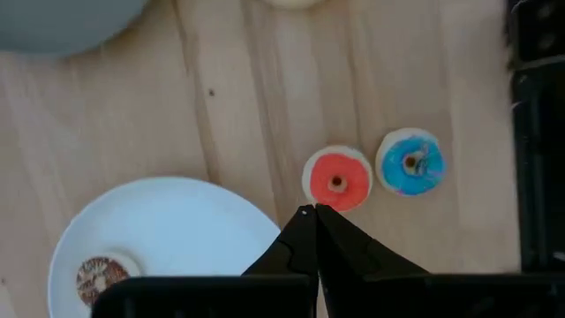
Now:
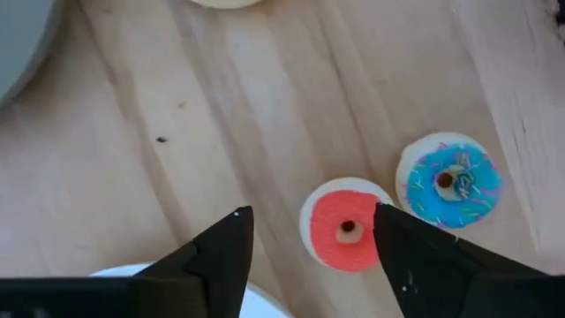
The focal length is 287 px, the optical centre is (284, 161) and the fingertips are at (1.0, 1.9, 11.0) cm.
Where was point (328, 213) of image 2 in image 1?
[325, 168]
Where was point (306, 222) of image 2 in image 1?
[308, 172]
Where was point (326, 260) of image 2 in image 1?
[317, 201]
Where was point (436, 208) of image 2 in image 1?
[400, 178]
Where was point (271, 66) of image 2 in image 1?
[305, 55]
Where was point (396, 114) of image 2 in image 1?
[387, 108]
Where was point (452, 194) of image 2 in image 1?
[413, 171]
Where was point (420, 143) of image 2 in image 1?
[399, 132]
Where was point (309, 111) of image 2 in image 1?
[325, 93]
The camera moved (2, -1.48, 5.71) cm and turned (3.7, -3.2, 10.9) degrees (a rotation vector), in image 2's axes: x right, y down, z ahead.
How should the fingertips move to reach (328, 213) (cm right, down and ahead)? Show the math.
Match in image 1: (325, 168)
Lens distortion: small
Corrected for the turn = (325, 168) rotated by (-3.7, 3.2, -10.9) degrees = (344, 177)
Disparity in y = 177 - 213 = -36 px
Pixels from centre = 177 - 161 = 16 px
Depth = (focal length * move down - pixels from centre * move ahead) / disparity = (287 * (-1.48) - 16 * 5.71) / (-36) = (-424.76 - 91.36) / (-36) = -516.12 / (-36) = 14.3 cm
Right of the camera = (x - centre x) * depth / focal length = (328 - 284) * 14.3 / 287 = 2.2 cm
Down from the camera = (y - centre y) * depth / focal length = (213 - 161) * 14.3 / 287 = 2.6 cm
Offset = (right, down, depth) - fingertips = (2.2, 2.6, 14.3) - (1.0, 1.9, 11.0) = (1.2, 0.7, 3.3) cm
Is that point where the fingertips would close? no
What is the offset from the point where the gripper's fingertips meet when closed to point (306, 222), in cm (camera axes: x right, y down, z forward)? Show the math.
Match in image 1: (308, 172)
Lens distortion: small
Corrected for the turn = (308, 172) rotated by (-3.7, 3.2, -10.9) degrees = (328, 184)
Disparity in y = 184 - 222 = -38 px
Pixels from centre = 184 - 161 = 23 px
Depth = (focal length * move down - pixels from centre * move ahead) / disparity = (287 * (-1.48) - 23 * 5.71) / (-38) = (-424.76 - 131.33) / (-38) = -556.09 / (-38) = 14.6 cm
Right of the camera = (x - centre x) * depth / focal length = (306 - 284) * 14.6 / 287 = 1.1 cm
Down from the camera = (y - centre y) * depth / focal length = (222 - 161) * 14.6 / 287 = 3.1 cm
Offset = (right, down, depth) - fingertips = (1.1, 3.1, 14.6) - (1.0, 1.9, 11.0) = (0.1, 1.2, 3.6) cm
Is that point where the fingertips would close? no
